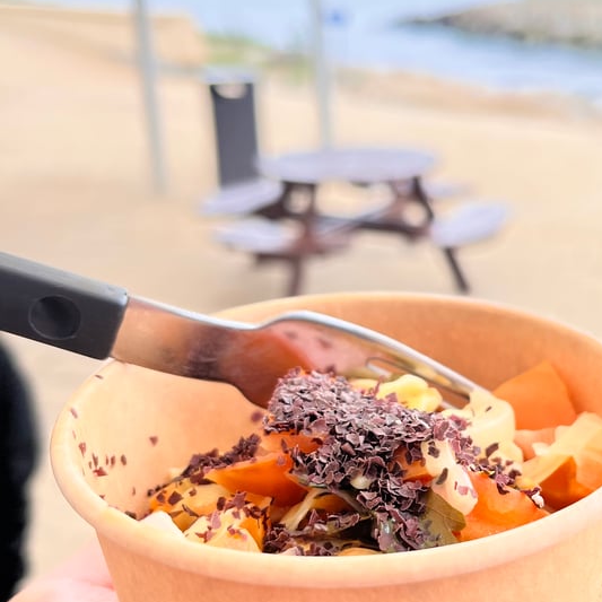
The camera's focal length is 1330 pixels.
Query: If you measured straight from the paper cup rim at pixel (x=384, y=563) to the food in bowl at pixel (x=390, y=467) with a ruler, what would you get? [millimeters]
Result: 34 millimeters
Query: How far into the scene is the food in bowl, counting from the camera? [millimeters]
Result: 293 millimeters
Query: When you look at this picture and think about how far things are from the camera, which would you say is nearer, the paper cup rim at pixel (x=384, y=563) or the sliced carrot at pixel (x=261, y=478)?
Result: the paper cup rim
